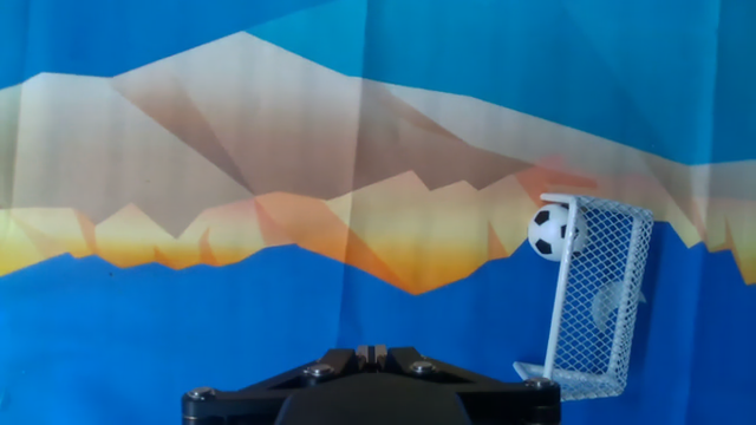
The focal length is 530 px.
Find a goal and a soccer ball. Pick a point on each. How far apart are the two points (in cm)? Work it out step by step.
Goal: at (586, 364), depth ≈ 34.2 cm
Soccer ball: at (547, 229), depth ≈ 31.0 cm
Offset across the image ≈ 9.4 cm
Depth offset = 34.2 − 31.0 = 3.2 cm
Straight-line distance = √(offset across the image² + depth offset²) = √(9.4² + 3.2²) = 9.9 cm
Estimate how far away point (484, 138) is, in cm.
33.7
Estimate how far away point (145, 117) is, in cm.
33.4
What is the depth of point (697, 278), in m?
0.341
